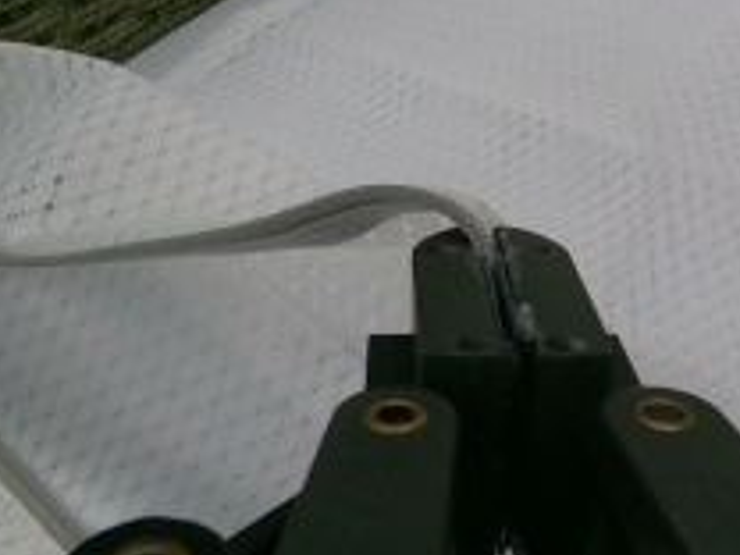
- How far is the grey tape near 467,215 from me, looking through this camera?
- 12.1cm.
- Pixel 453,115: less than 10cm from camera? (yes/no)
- No.
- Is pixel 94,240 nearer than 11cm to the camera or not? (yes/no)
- No.
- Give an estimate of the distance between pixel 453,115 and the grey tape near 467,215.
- 15.5cm.
